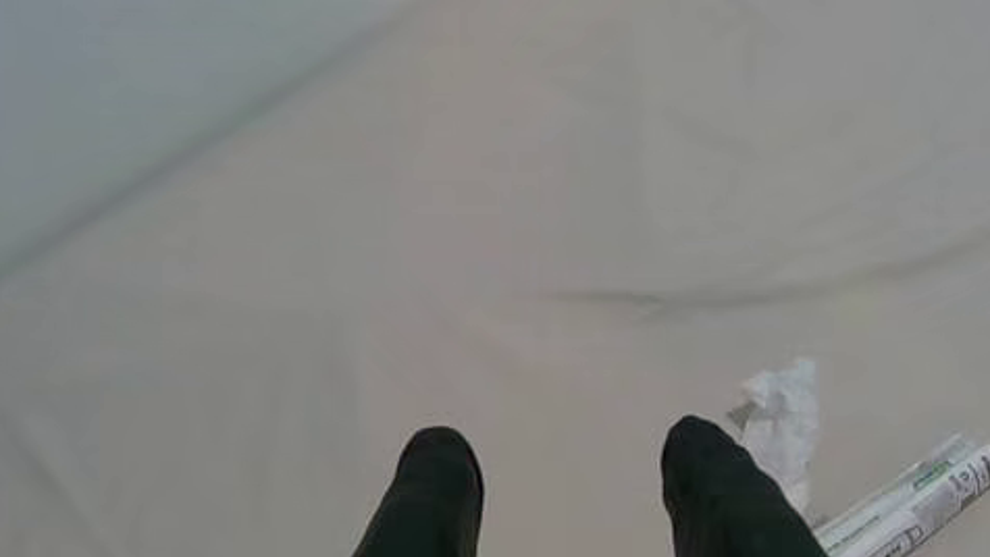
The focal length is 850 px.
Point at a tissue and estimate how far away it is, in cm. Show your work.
Location: (785, 420)
Opposite edges: (727, 423), (815, 436)
Span in pixels = √((815 - 727)² + (436 - 423)²) = 89 px
True span ≈ 4.7 cm
Distance = focal length · true span / span in pixels = 850 · 4.7 / 89 = 44.9 cm
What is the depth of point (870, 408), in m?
0.460
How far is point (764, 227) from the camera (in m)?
0.574
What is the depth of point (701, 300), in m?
0.545
